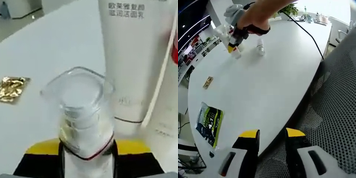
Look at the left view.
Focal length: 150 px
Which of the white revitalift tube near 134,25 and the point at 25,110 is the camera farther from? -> The point at 25,110
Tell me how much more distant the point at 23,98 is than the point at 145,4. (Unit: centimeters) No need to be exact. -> ~16 cm
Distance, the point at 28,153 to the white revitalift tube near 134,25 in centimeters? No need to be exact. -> ~10 cm
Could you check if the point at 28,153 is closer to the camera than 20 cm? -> Yep
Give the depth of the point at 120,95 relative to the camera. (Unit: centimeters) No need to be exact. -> ~13 cm
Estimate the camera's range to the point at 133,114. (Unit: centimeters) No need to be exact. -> ~14 cm
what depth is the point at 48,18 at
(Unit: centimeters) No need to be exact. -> ~51 cm
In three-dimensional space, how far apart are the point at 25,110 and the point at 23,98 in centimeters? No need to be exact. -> ~3 cm
